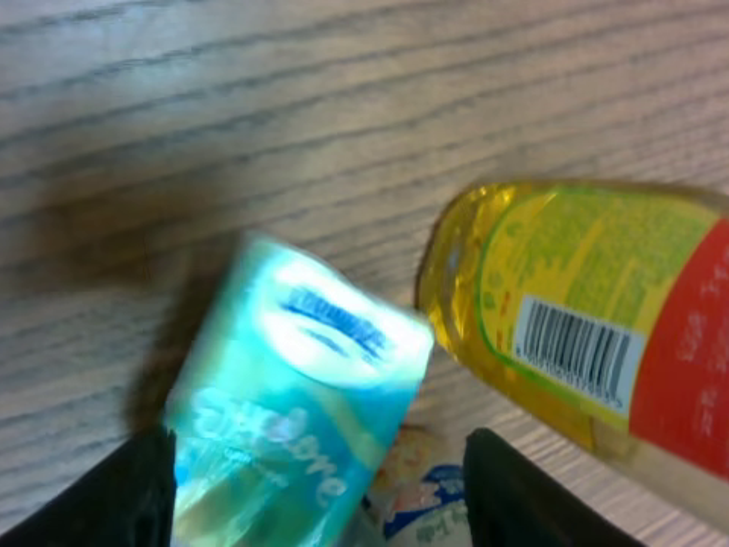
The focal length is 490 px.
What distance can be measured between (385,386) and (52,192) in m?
0.09

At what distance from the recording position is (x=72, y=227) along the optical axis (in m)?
0.11

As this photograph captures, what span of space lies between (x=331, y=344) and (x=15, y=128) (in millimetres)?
87

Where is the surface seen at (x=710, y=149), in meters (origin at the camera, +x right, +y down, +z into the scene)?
(0.140, -0.051, 0.208)

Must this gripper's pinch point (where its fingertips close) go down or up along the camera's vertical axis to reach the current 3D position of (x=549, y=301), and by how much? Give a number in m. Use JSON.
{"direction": "up", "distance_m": 0.028}

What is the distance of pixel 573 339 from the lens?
0.11 meters

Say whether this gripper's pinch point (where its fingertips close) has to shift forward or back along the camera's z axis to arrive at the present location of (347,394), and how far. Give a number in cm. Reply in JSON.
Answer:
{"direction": "forward", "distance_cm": 2.7}

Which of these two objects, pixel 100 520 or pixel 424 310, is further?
pixel 424 310

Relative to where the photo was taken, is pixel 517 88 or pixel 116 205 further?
pixel 517 88

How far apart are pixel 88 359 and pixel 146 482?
0.06m

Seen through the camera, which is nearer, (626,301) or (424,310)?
(626,301)

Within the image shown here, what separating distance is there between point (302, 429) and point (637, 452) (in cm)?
7.1

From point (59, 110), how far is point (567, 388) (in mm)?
129

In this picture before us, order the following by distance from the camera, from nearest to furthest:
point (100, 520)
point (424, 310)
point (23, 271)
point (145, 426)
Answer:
1. point (100, 520)
2. point (23, 271)
3. point (145, 426)
4. point (424, 310)

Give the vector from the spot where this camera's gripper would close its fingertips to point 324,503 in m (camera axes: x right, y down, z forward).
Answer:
(-0.004, 0.024, 0.029)

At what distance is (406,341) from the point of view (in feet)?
0.42

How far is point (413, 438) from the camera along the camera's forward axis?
0.17 m

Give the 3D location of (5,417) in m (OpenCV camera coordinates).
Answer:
(-0.089, 0.036, 0.116)

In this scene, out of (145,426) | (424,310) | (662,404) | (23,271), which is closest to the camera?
(662,404)

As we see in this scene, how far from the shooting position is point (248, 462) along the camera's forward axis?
4.58 inches

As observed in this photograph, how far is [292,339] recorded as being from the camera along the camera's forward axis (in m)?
0.12

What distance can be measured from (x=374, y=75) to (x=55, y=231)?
0.09 m

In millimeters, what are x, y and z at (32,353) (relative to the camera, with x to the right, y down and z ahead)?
(-82, 20, 115)

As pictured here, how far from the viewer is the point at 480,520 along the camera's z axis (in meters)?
0.08

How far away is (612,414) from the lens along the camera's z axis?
10.0 centimetres

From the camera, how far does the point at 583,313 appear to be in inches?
4.19

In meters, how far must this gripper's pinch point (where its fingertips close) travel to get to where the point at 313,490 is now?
0.04
